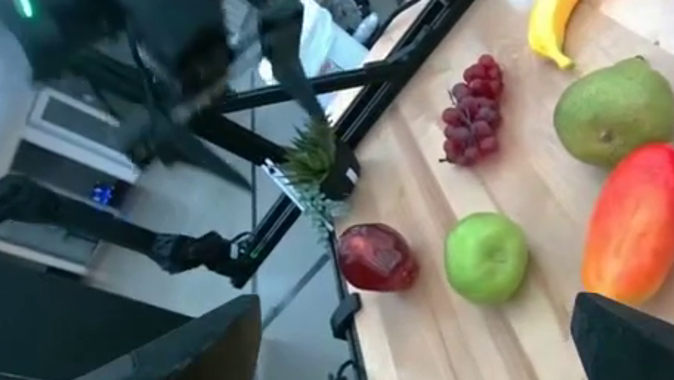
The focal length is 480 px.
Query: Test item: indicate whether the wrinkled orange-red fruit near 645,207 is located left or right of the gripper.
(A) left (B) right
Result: B
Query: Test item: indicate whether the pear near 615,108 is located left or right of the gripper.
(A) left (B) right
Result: B
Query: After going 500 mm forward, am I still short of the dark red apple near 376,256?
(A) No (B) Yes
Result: A
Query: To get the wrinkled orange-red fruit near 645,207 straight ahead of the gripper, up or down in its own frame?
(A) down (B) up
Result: A
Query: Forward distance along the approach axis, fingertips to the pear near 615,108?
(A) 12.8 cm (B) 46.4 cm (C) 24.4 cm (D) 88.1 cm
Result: C
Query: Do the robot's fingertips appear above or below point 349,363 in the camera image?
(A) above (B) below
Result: A
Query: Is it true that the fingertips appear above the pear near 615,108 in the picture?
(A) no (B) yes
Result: A
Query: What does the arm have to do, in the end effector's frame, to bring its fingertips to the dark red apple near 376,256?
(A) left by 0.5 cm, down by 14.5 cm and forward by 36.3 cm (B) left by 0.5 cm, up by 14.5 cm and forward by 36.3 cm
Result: A
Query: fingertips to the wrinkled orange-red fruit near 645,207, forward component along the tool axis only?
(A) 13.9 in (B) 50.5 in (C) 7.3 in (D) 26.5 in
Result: C
